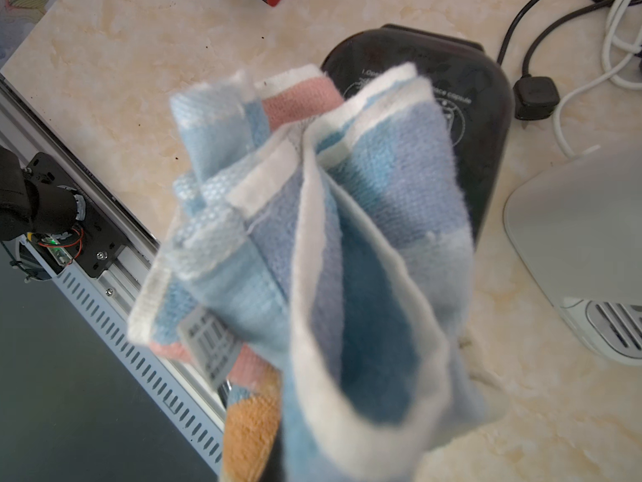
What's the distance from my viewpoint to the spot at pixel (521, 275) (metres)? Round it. 0.34m
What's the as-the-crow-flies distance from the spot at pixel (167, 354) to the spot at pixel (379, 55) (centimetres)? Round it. 14cm
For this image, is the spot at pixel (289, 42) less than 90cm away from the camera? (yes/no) yes
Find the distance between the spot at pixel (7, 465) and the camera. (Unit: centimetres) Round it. 38cm
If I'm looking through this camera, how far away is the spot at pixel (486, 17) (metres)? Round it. 0.36m
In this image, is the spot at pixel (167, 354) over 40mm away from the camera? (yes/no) yes
